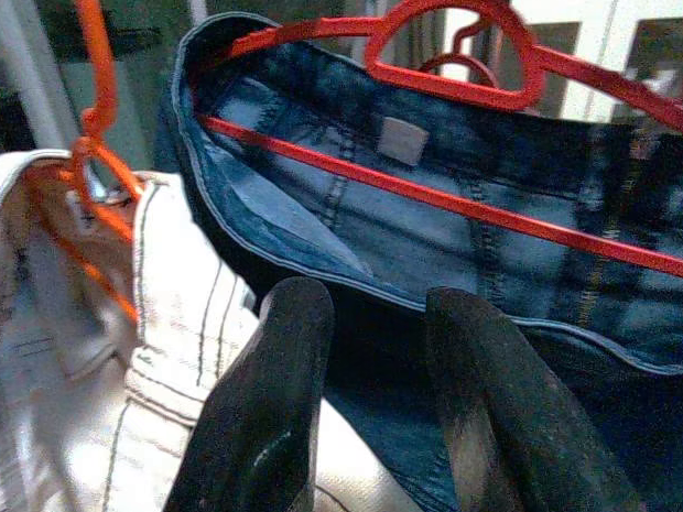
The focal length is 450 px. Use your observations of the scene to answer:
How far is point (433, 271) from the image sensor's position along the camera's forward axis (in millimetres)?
228

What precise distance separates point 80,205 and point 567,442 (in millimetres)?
173

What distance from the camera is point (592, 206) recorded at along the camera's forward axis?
0.691 ft

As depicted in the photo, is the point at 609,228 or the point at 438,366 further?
the point at 609,228

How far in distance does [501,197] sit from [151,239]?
161 millimetres

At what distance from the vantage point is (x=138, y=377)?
0.143 metres

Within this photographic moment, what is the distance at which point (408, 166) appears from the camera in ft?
0.763

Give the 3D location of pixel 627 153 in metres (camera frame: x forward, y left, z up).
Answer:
(0.200, -0.128, 0.046)

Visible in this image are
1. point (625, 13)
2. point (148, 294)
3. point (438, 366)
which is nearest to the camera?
point (438, 366)

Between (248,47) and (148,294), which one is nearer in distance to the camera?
(148,294)

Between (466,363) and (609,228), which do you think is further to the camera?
(609,228)

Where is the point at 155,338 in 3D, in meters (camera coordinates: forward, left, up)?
(0.146, 0.060, -0.027)

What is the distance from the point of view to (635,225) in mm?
206

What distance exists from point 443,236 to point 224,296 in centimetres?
12.1

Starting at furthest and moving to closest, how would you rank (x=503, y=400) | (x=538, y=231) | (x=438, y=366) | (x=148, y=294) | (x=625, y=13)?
(x=625, y=13), (x=538, y=231), (x=148, y=294), (x=438, y=366), (x=503, y=400)

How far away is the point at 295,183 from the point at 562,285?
140 mm

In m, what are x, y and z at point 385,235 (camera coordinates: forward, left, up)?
(0.232, -0.023, 0.011)

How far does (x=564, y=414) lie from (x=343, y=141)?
7.75 inches

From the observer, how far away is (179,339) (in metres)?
0.145

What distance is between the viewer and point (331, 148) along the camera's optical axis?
0.238m

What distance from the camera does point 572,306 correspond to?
8.20 inches

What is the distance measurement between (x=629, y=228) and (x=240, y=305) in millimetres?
178

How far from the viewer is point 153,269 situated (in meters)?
0.149
